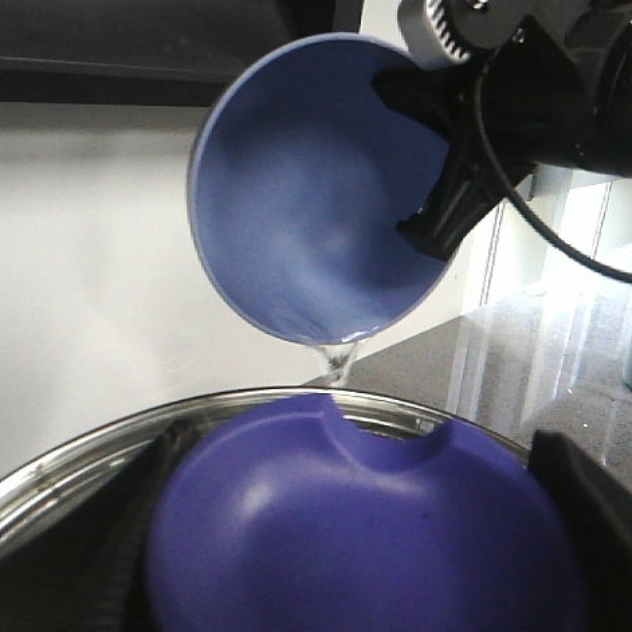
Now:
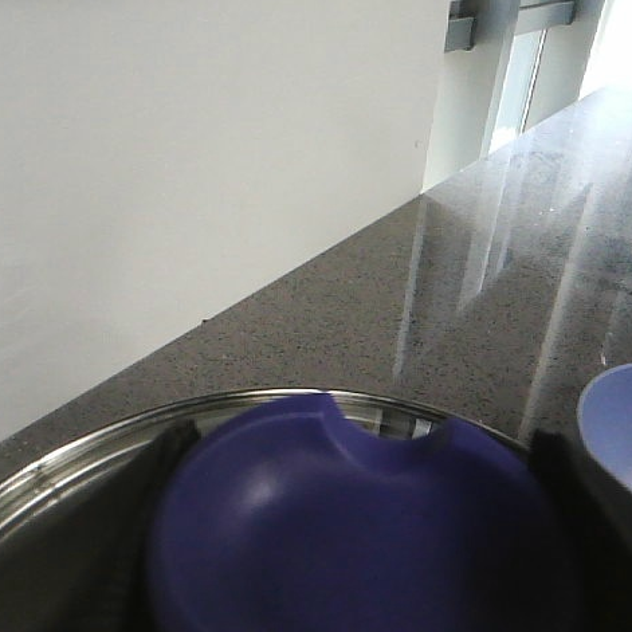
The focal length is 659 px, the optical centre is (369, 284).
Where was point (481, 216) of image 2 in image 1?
[505, 335]
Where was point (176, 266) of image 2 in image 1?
[274, 348]
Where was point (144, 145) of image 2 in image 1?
hidden
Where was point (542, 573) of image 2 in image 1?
on the gripper
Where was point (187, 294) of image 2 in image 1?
[279, 368]
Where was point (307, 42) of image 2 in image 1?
hidden
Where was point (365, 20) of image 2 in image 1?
hidden
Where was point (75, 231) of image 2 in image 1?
[220, 319]
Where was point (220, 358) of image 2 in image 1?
hidden
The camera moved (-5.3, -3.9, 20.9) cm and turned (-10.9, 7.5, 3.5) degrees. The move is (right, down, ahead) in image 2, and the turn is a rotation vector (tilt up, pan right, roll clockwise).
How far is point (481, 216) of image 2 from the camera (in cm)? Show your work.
Same point in image 1: (505, 335)
Lens distortion: small
Corrected for the turn = (505, 335) rotated by (10.9, -7.5, -3.5) degrees = (416, 204)
Disparity in x = 416 − 481 = -65 px
Pixels from centre = 416 − 369 = 47 px
Depth = (focal length × move right − pixels from centre × move ahead) / disparity = (659 × (-5.3) − 47 × 20.9) / (-65) = (-3492.7 − 982.3) / (-65) = -4475 / (-65) = 68.8 cm
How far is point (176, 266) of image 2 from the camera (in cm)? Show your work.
Same point in image 1: (274, 348)
Lens distortion: small
Corrected for the turn = (274, 348) rotated by (10.9, -7.5, -3.5) degrees = (184, 231)
Disparity in y = 231 − 266 = -35 px
Pixels from centre = 231 − 284 = -53 px
Depth = (focal length × move down − pixels from centre × move ahead) / disparity = (659 × (-3.9) − (-53) × 20.9) / (-35) = (-2570.1 − (-1107.7)) / (-35) = -1462.4 / (-35) = 41.8 cm
